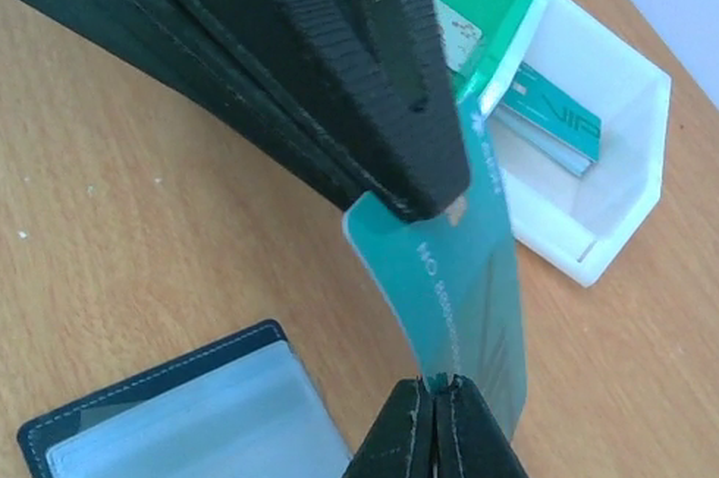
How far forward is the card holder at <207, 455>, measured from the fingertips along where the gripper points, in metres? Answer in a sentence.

Looking down the gripper's axis, the fingertips are behind the card holder at <207, 455> by 0.08 m.

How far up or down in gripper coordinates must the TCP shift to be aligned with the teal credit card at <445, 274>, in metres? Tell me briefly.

It's 0.02 m up in the gripper's frame.

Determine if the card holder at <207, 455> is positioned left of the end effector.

yes

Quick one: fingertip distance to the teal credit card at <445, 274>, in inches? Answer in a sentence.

Right now, the teal credit card at <445, 274> is 1 in from the gripper tips.

